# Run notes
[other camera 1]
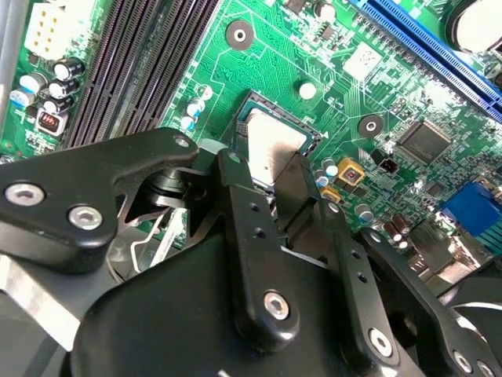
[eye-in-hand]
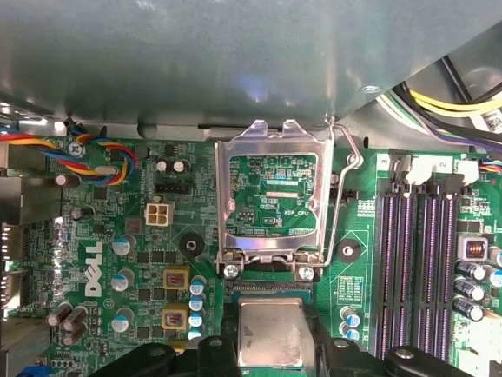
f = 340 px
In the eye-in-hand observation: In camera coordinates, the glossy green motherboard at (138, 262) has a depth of 0.16 m.
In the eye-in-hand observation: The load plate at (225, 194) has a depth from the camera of 0.14 m.
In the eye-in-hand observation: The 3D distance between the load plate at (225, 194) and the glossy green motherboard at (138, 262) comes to 0.06 m.
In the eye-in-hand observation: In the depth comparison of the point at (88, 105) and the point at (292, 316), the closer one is the point at (88, 105).
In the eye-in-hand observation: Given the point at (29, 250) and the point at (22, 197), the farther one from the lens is the point at (29, 250).
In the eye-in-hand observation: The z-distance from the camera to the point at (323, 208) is 0.15 m.
